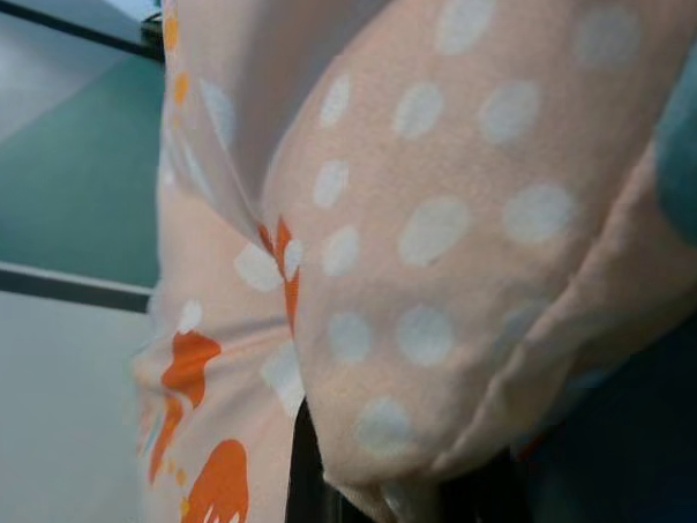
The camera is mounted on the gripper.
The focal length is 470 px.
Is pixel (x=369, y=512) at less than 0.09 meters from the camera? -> yes
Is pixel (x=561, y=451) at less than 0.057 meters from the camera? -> no
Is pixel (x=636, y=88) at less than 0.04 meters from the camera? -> no
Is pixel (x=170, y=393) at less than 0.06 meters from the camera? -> no
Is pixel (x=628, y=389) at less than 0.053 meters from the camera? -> no
